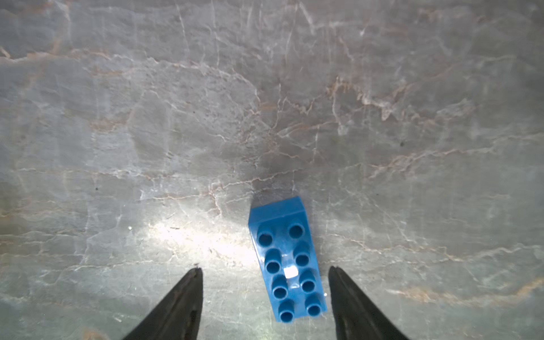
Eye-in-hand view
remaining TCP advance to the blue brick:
1.6 cm
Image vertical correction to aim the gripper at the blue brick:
up
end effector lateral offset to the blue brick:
right 0.6 cm
